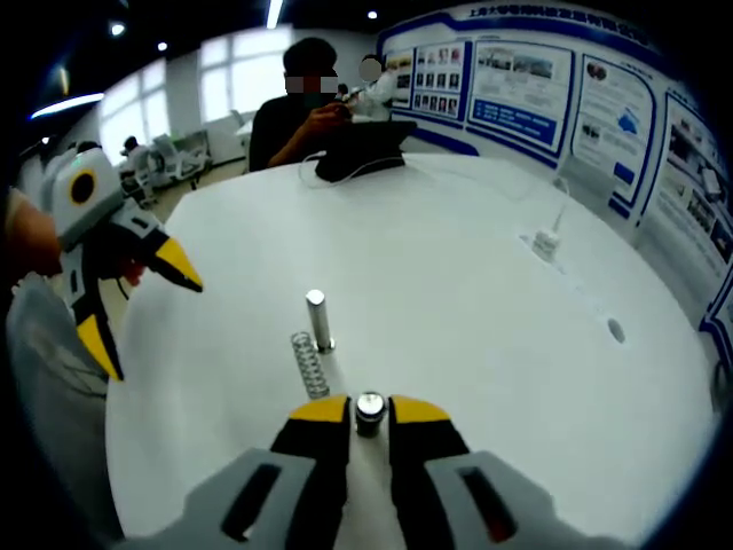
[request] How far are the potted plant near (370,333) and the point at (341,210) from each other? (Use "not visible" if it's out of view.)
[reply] not visible
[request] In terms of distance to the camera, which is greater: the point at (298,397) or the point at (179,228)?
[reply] The point at (179,228).
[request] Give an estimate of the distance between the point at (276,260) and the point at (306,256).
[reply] Approx. 0.036 m.
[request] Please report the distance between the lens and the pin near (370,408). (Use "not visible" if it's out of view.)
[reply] Approx. 0.115 m.
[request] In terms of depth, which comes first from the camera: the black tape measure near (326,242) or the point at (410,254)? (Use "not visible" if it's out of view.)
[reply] not visible
